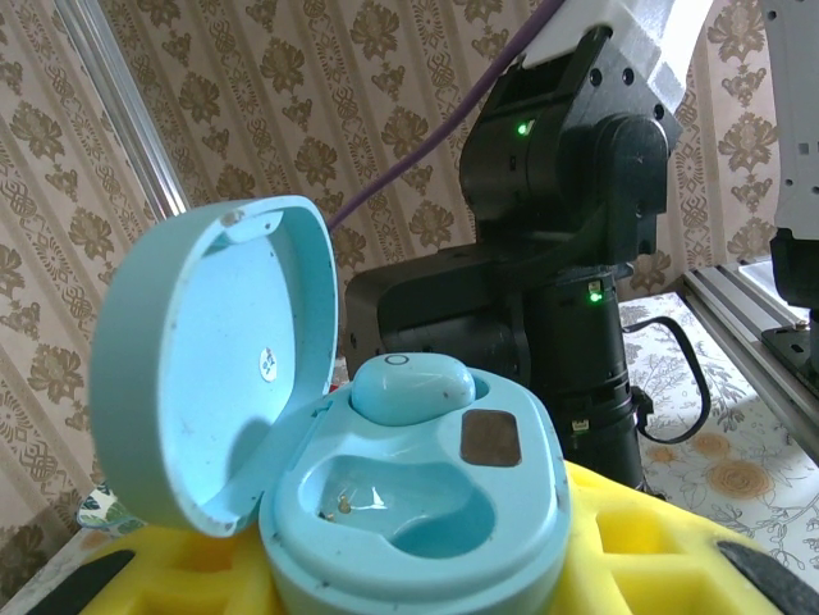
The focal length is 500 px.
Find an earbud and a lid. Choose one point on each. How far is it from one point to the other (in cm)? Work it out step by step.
Earbud: at (413, 387), depth ≈ 8.4 cm
Lid: at (214, 338), depth ≈ 6.5 cm
Difference across the image ≈ 2.8 cm
Depth difference = 8.4 - 6.5 = 1.9 cm
Distance = sqrt(difference across the image^2 + depth difference^2) = sqrt(2.8^2 + 1.9^2) = 3.4 cm
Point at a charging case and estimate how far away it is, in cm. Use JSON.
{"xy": [407, 490], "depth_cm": 6.9}
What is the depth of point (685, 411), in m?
0.44
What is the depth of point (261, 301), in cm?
8.0
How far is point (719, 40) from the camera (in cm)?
58.9
